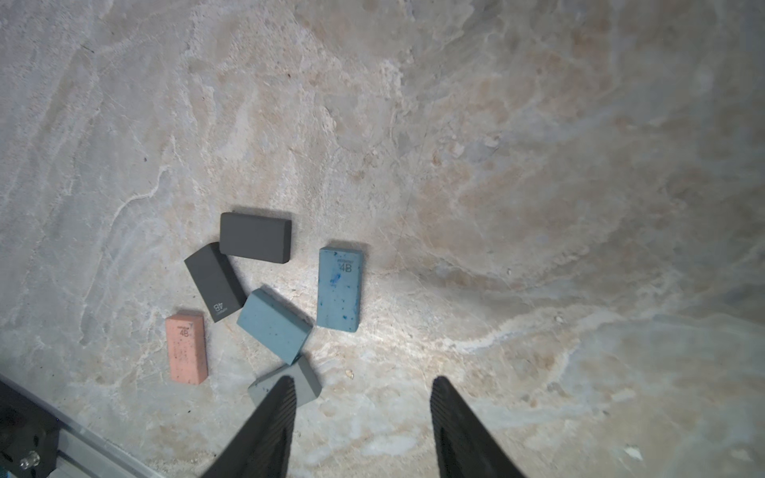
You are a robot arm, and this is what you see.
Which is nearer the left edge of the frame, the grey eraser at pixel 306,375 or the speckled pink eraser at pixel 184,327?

The speckled pink eraser

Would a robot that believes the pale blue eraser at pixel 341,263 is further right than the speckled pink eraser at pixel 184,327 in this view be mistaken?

No

